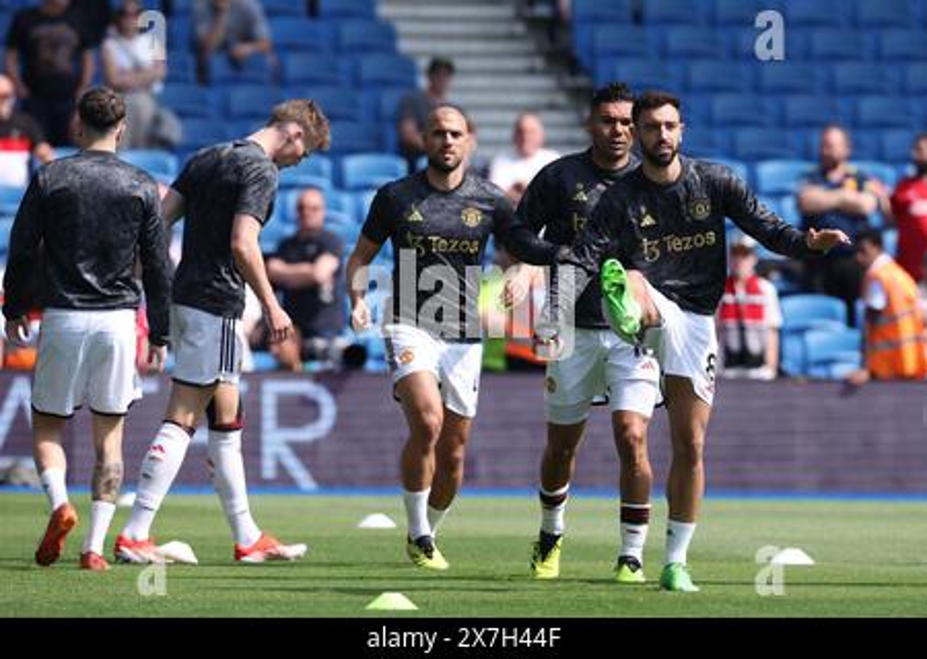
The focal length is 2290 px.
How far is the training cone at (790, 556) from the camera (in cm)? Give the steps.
Endpoints: (771, 560), (814, 560)
Actual size ≈ 23.4 cm
Size in the image = 814 - 771 = 43 px
Distance from the camera = focal length × actual size / size in the image = 2290 × 23.4 / 43 = 1246.2 cm
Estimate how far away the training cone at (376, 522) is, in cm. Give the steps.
Endpoints: (358, 523), (395, 523)
Actual size ≈ 24.6 cm
Size in the image = 395 - 358 = 37 px
Distance from the camera = focal length × actual size / size in the image = 2290 × 24.6 / 37 = 1522.5 cm
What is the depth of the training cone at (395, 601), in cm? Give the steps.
Endpoints: (366, 606), (417, 606)
Actual size ≈ 21.2 cm
Size in the image = 417 - 366 = 51 px
Distance from the camera = focal length × actual size / size in the image = 2290 × 21.2 / 51 = 951.9 cm
